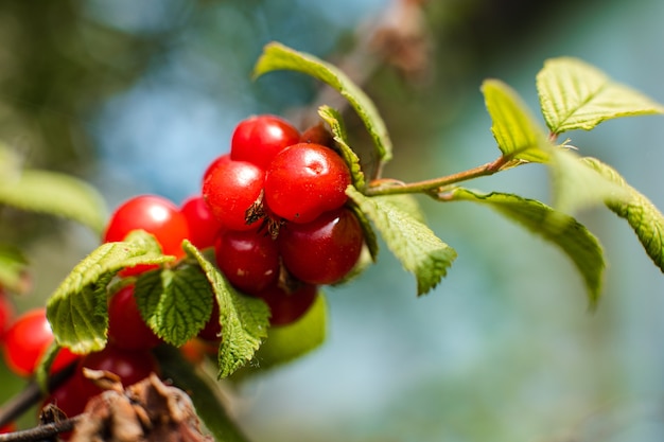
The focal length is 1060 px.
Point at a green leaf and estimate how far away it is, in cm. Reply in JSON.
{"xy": [549, 232], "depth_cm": 14.3}
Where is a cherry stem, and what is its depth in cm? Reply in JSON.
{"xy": [435, 181], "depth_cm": 14.0}
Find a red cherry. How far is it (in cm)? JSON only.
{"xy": [306, 182], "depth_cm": 13.5}
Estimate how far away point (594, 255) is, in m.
0.14
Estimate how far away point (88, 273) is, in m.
0.13
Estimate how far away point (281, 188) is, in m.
0.14
